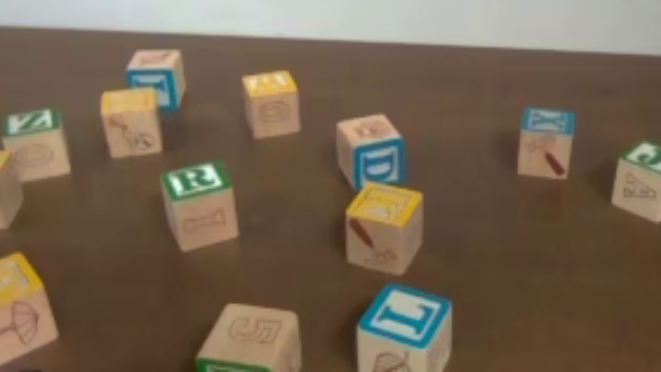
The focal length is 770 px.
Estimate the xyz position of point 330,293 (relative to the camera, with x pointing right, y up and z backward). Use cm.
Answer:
(0.1, -5.1, -37.2)

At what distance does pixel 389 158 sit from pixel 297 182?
0.058 m

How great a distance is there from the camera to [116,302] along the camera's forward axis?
0.375 m

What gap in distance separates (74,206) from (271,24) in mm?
255

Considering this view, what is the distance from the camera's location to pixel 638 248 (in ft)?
1.262

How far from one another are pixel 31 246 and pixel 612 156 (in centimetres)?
33.5

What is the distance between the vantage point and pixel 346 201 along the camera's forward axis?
436 mm

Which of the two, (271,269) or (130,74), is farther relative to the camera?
(130,74)

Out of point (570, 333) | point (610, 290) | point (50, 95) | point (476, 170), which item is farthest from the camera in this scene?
point (50, 95)

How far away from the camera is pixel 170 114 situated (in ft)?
1.743

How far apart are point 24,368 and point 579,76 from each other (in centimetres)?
41.4

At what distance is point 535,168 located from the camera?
445 mm

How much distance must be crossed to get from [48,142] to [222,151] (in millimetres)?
98

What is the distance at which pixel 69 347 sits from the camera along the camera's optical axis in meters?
0.354

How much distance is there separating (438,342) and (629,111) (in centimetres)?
28.5

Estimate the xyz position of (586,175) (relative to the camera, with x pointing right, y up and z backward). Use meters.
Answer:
(0.155, 0.006, -0.446)

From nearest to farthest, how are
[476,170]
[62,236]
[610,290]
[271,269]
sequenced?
[610,290] < [271,269] < [62,236] < [476,170]

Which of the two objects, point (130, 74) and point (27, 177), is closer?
point (27, 177)

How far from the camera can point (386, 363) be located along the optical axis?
0.308 m

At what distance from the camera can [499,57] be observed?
593 mm

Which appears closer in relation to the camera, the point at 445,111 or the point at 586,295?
the point at 586,295

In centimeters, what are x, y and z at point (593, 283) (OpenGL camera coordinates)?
(12.9, -4.8, -36.4)

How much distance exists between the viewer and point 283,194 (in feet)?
1.458
